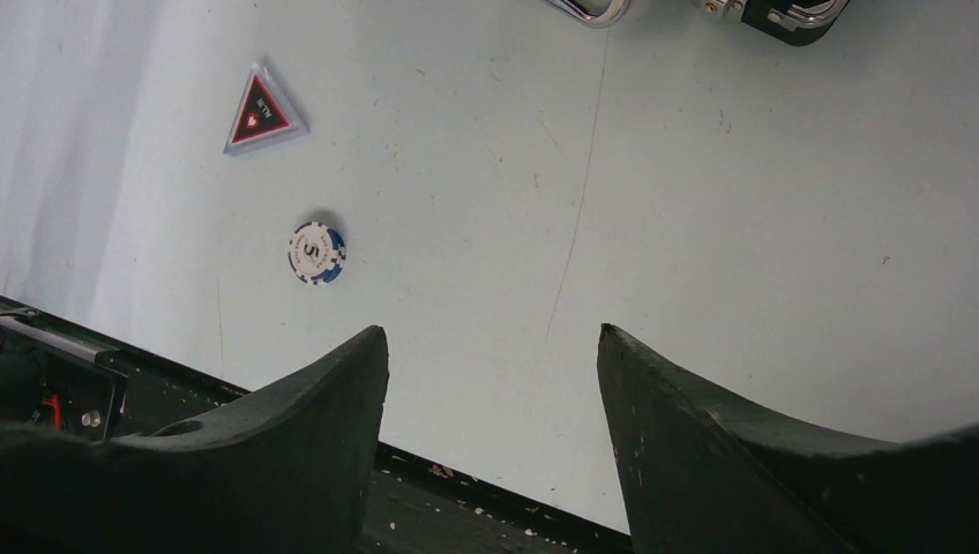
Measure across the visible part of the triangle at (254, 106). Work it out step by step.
Real span ≈ 5.1 cm
Edge pixels: (246, 82), (267, 145)
Apparent span = √((267 − 246)² + (145 − 82)²) = 66 px
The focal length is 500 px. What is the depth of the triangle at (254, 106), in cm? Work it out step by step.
Depth = focal length × real span ÷ apparent span = 500 × 5.1 ÷ 66 = 38.6 cm
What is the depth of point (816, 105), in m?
0.251
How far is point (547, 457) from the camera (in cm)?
28.9
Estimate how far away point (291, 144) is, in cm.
36.0
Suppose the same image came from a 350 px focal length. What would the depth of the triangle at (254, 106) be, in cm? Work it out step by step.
Depth = focal length × real span ÷ apparent span = 350 × 5.1 ÷ 66 = 27.0 cm
